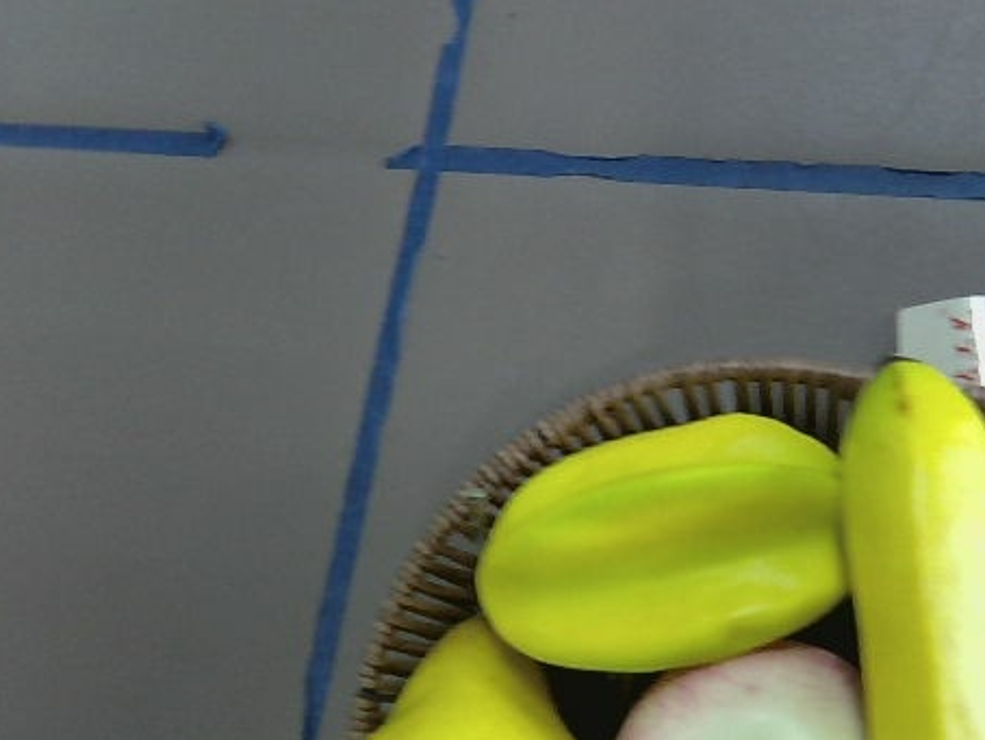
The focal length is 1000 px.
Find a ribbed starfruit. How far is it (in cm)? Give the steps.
Position in the image: (678, 545)
Edge pixels: (477, 591), (839, 510)
Apparent size = sqrt((839 - 477)^2 + (591 - 510)^2) = 371 px
Real size: about 9.8 cm
Depth = focal length * real size / apparent size = 1000 * 9.8 / 371 = 26.4 cm
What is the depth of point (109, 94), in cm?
41.0
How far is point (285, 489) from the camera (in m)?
0.360
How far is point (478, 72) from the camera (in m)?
0.371
